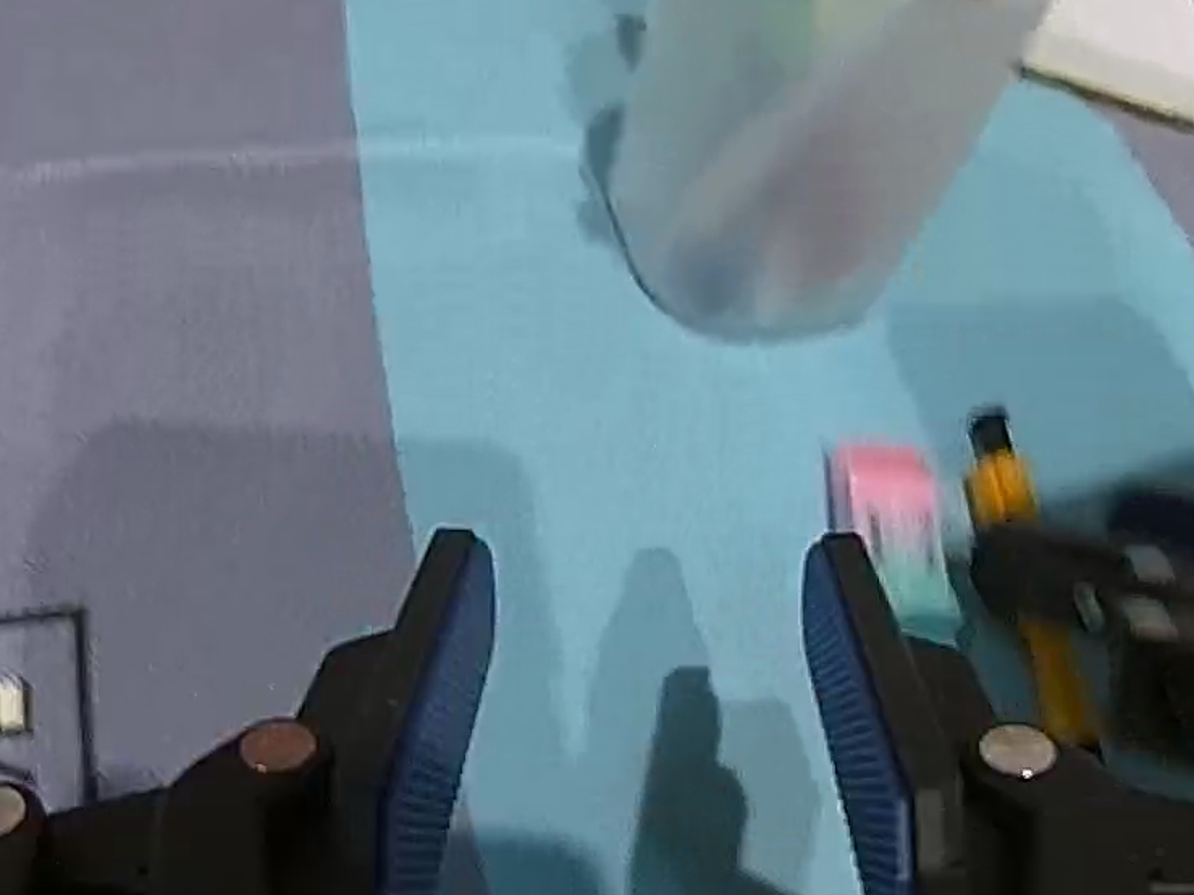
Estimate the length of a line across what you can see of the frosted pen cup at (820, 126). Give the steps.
Physical size ~ 7.0 cm
Edges: (636, 75), (961, 165)
Size in the image = sqrt((961 - 636)**2 + (165 - 75)**2) = 337 px
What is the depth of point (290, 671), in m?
0.152
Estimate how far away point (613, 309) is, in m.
0.220
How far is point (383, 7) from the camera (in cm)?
27.4
